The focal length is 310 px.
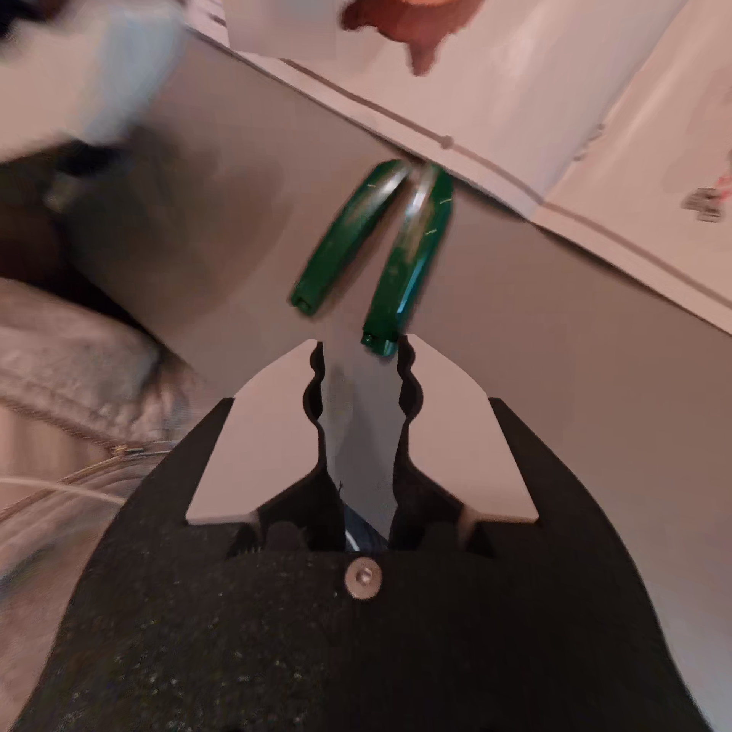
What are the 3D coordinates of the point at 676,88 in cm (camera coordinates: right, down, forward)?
(10.1, -9.1, 10.0)

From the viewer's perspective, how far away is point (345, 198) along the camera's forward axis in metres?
0.14

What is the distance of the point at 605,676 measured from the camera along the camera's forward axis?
40 millimetres

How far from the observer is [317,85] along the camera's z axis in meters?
0.14

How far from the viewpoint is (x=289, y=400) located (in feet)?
0.30

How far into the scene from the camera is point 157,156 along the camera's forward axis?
178mm

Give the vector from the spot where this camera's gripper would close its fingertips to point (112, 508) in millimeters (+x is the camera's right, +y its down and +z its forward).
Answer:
(-147, 94, 37)

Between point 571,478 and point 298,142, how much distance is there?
0.569 ft

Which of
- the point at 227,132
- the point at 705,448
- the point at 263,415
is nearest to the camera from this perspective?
the point at 263,415

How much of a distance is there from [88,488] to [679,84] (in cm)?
32.2

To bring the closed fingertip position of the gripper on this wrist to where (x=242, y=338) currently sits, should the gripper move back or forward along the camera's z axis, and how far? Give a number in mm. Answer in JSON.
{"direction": "forward", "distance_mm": 37}

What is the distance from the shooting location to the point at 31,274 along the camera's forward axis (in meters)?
0.21

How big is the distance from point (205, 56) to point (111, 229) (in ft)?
0.39

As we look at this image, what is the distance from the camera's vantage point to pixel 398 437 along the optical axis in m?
0.16

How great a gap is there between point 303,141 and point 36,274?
0.679 ft

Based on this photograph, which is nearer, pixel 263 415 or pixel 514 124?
pixel 263 415

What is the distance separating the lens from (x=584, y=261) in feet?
0.39

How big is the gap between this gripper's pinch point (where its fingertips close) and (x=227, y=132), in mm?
133

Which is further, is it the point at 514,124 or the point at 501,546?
the point at 514,124

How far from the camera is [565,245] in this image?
119 millimetres

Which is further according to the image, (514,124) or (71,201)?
(71,201)

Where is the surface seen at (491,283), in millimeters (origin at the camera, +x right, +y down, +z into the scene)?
(53, -35, 130)

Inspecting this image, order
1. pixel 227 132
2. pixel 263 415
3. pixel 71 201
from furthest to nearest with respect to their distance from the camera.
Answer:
pixel 71 201, pixel 227 132, pixel 263 415

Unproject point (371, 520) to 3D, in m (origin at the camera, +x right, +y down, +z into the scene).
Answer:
(0.003, 0.085, 0.170)

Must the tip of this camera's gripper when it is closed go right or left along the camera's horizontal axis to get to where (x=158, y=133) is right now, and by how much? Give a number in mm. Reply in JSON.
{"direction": "left", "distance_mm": 117}

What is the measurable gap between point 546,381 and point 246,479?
12.0cm

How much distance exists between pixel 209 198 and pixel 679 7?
20.1 cm
